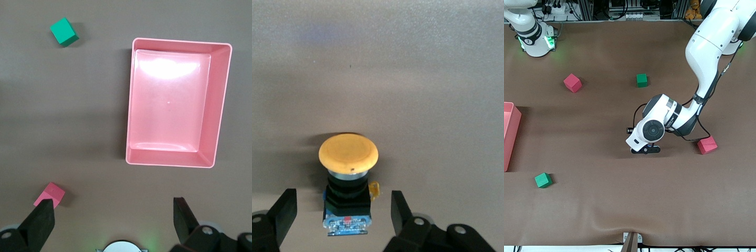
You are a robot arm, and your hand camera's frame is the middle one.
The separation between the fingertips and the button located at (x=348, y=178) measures 5 cm.
